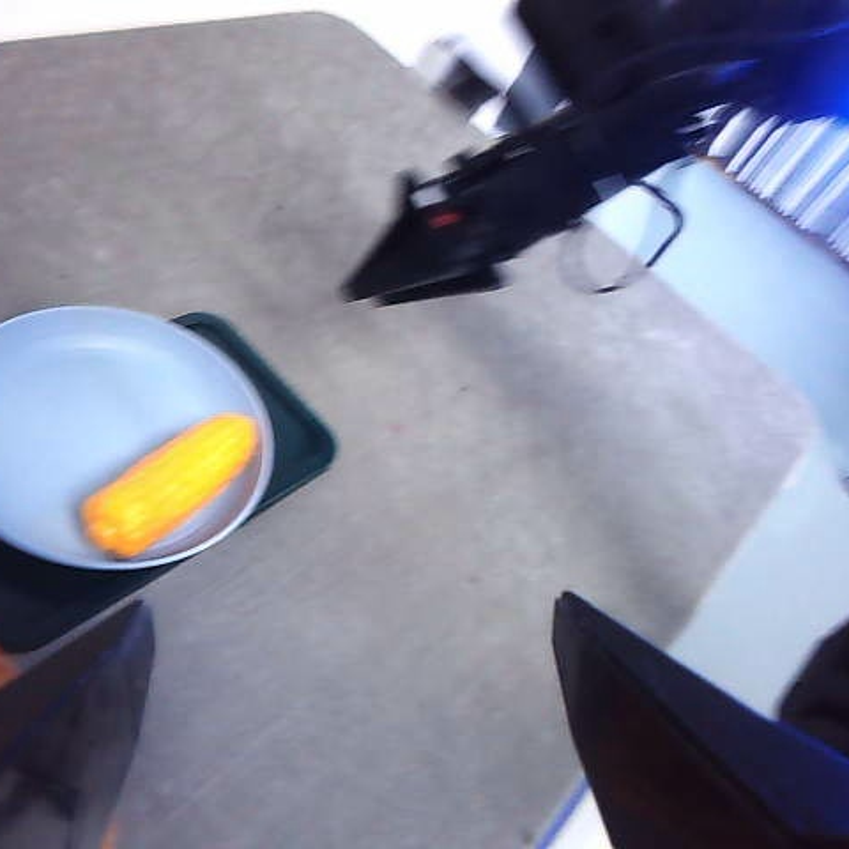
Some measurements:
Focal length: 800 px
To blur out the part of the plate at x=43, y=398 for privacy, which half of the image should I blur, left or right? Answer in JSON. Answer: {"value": "left"}
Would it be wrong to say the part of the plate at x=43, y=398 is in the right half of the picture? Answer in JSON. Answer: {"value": "yes"}
